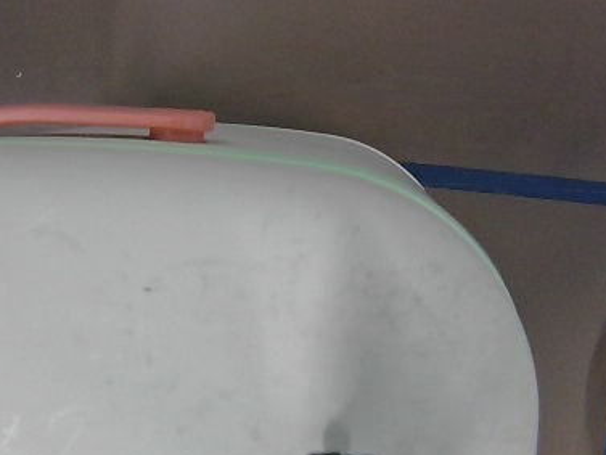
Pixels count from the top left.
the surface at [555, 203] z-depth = 33 centimetres
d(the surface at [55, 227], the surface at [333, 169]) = 6 centimetres
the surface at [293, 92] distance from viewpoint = 33 centimetres
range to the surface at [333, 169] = 17 centimetres
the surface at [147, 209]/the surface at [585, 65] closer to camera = the surface at [147, 209]
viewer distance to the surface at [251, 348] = 15 centimetres
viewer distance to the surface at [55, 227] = 15 centimetres
